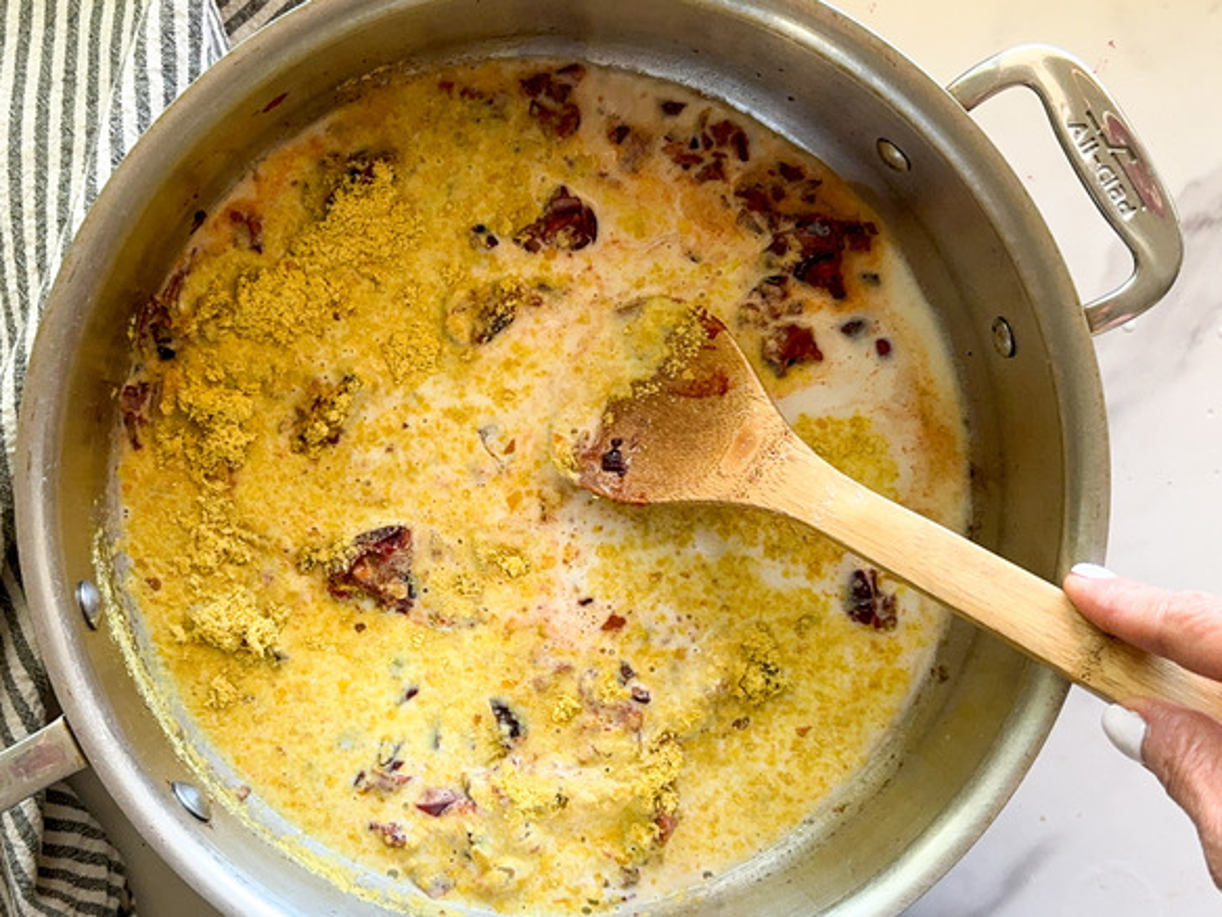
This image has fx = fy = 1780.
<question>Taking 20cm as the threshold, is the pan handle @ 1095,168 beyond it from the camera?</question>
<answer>Yep.</answer>
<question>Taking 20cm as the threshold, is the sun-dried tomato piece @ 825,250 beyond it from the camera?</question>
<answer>Yep.</answer>
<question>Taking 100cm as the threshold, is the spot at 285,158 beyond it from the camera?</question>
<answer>Nope.</answer>
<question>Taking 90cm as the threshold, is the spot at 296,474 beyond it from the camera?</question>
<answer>Nope.</answer>
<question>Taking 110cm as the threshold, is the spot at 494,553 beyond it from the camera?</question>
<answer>Nope.</answer>
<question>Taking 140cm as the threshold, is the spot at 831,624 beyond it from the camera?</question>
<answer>Nope.</answer>
